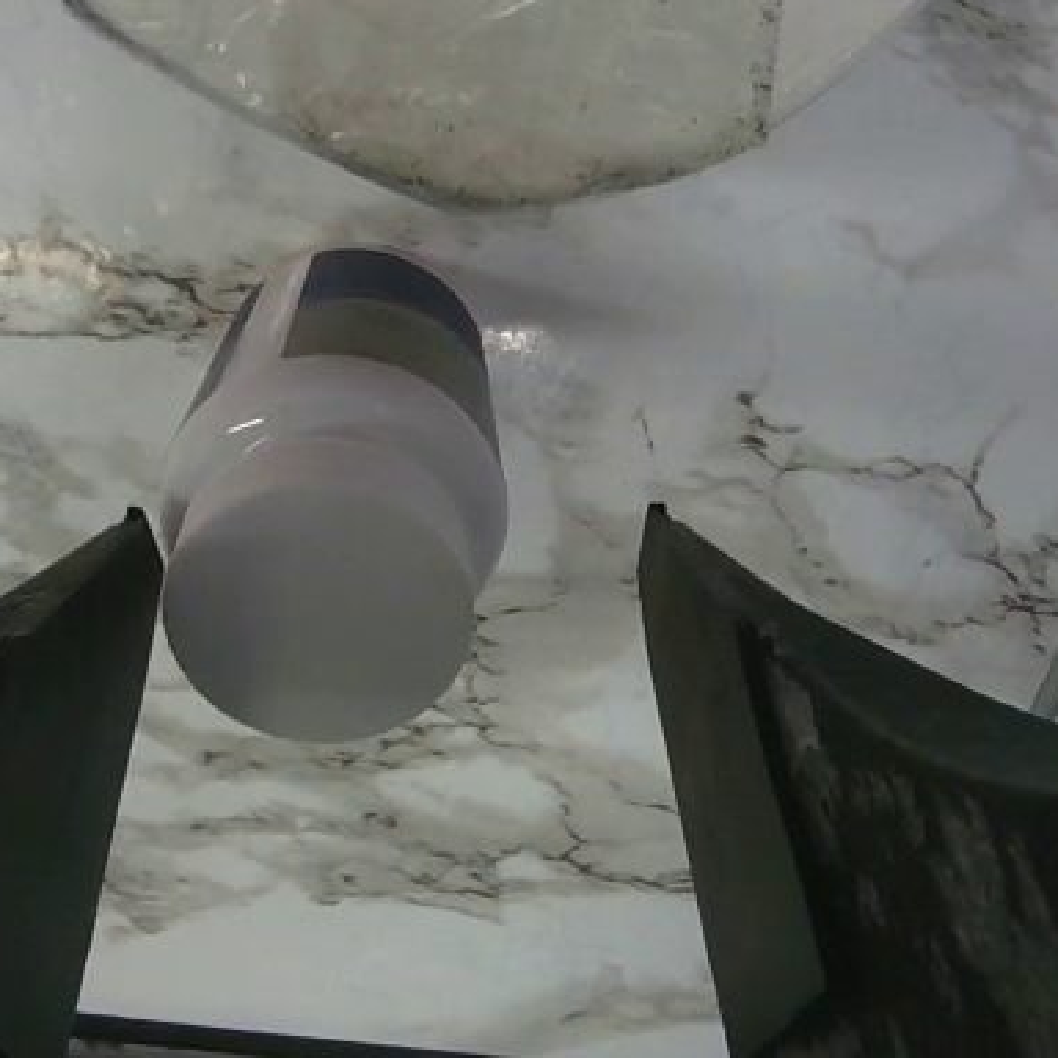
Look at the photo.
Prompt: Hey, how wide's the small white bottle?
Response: About 1.9 in.

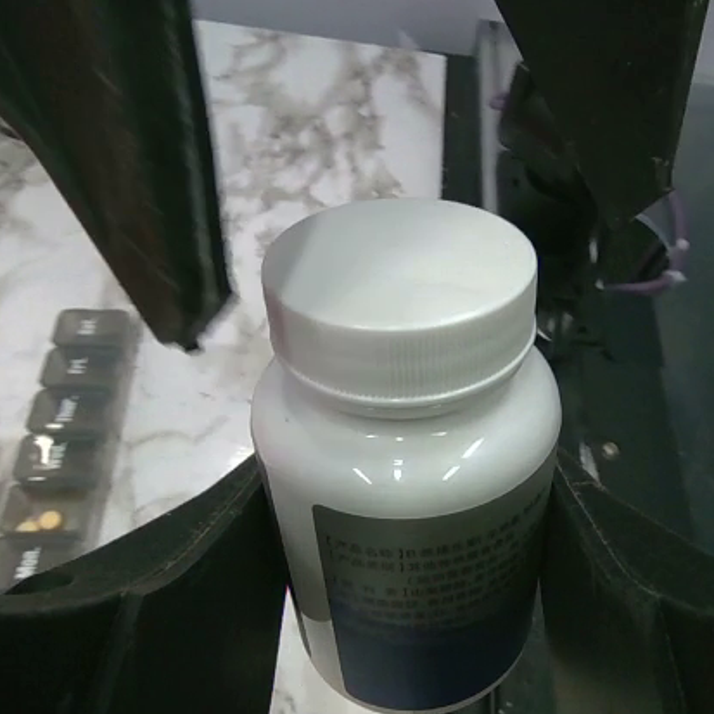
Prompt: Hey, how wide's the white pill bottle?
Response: About 1.7 in.

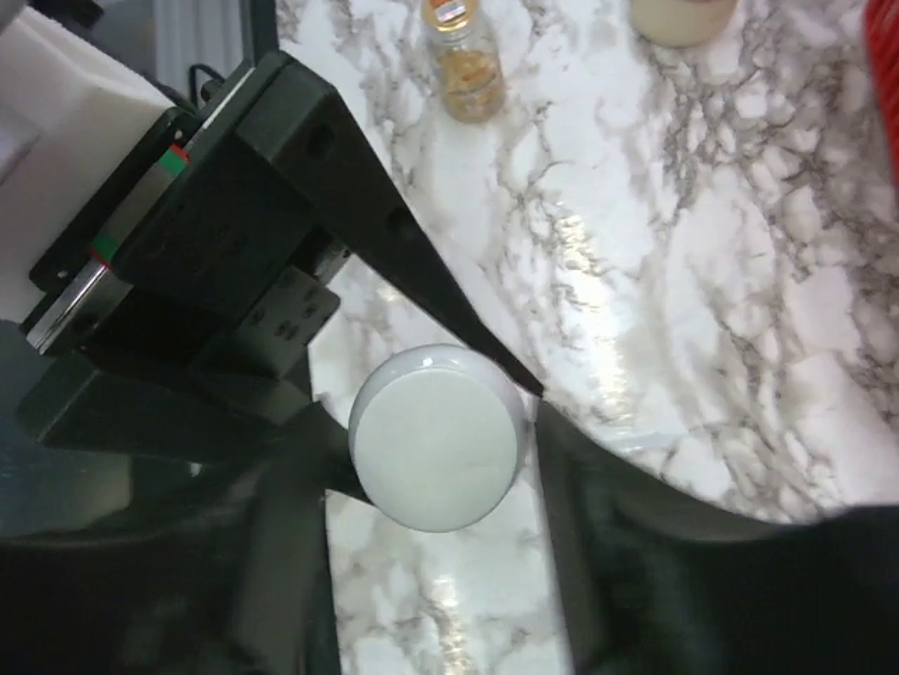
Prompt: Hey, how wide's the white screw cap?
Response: About 1.7 in.

